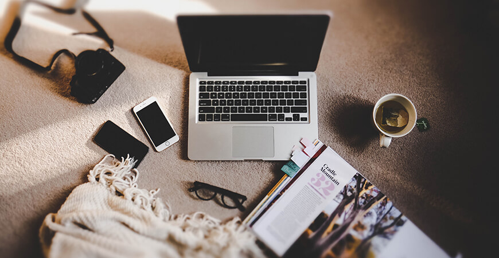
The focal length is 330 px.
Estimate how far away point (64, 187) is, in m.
0.814
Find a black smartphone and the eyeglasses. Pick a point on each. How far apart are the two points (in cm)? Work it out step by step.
Black smartphone: pixel (120, 143), depth ≈ 82.7 cm
Eyeglasses: pixel (225, 194), depth ≈ 79.7 cm
Difference in the image plane ≈ 28.7 cm
Depth difference = 82.7 - 79.7 = 3.0 cm
Total distance = sqrt(difference in the image plane^2 + depth difference^2) = sqrt(28.7^2 + 3.0^2) = 28.9 cm
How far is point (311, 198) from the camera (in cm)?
78.0
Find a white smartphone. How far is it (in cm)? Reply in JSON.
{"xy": [155, 124], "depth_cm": 83.2}
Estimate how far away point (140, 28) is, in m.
0.909
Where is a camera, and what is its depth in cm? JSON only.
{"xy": [94, 74], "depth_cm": 81.4}
